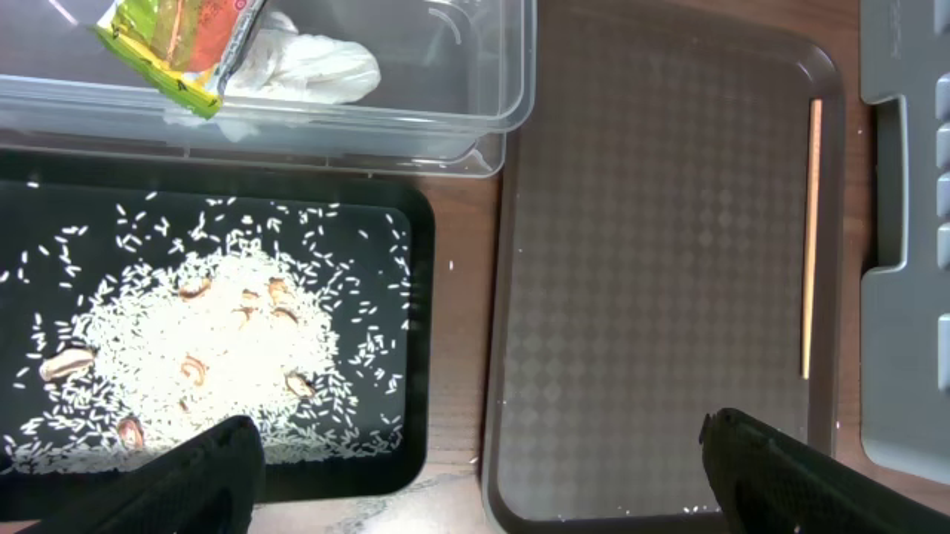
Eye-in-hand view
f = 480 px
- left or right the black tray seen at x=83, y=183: left
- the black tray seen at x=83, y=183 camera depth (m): 0.283
